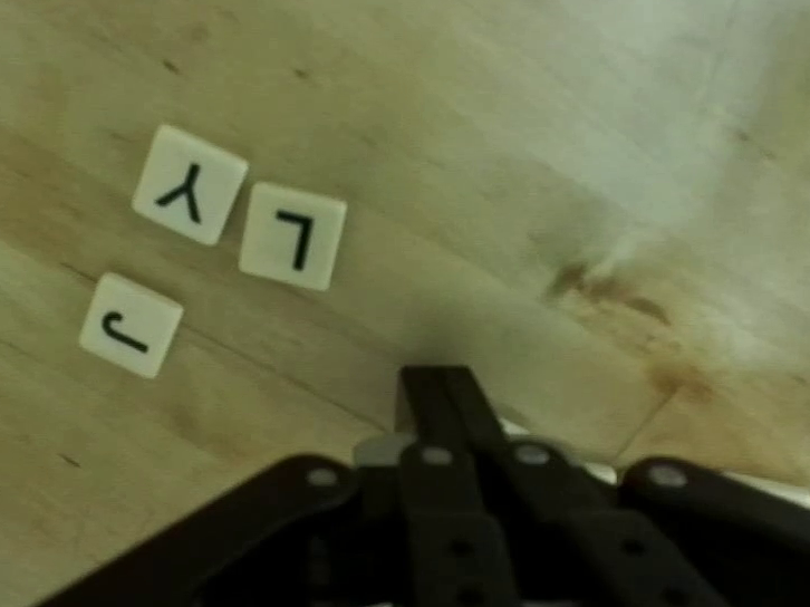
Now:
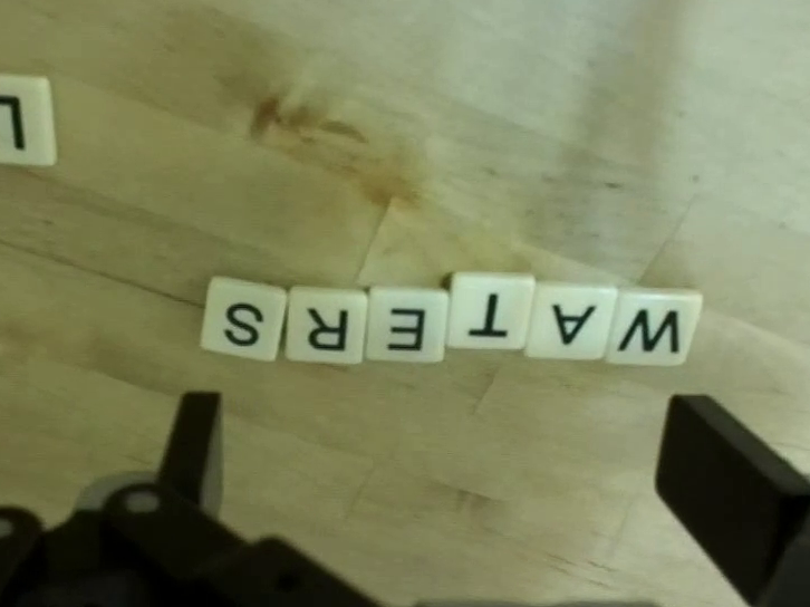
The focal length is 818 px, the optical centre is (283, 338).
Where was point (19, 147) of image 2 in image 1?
[296, 267]
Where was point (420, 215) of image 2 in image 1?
[705, 409]
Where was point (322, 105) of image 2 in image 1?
[634, 280]
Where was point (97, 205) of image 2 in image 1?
[355, 336]
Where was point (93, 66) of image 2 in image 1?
[396, 199]
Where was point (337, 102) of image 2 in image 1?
[651, 280]
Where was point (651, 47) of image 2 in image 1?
out of view
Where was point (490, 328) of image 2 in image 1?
hidden
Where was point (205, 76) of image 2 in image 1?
[515, 230]
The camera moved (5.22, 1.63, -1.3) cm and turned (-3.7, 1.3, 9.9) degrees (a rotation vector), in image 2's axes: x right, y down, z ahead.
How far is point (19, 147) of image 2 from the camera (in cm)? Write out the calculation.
Match in image 1: (296, 267)
Lens distortion: small
Corrected for the turn = (296, 267) rotated by (3.7, -1.3, -9.9) degrees = (260, 214)
Parallax in x = 260 − 19 = 241 px
Pixels from centre = 260 − 283 = -23 px
Depth = (focal length × move right − pixels from centre × move ahead) / parallax = (818 × 5.22 − (-23) × (-1.3)) / 241 = (4269.96 − 29.9) / 241 = 4240.06 / 241 = 17.6 cm
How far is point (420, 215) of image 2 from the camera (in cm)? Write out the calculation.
Match in image 1: (705, 409)
Lens distortion: small
Corrected for the turn = (705, 409) rotated by (3.7, -1.3, -9.9) degrees = (683, 285)
Parallax in x = 683 − 420 = 263 px
Pixels from centre = 683 − 283 = 400 px
Depth = (focal length × move right − pixels from centre × move ahead) / parallax = (818 × 5.22 − 400 × (-1.3)) / 263 = (4269.96 − (-520)) / 263 = 4789.96 / 263 = 18.2 cm
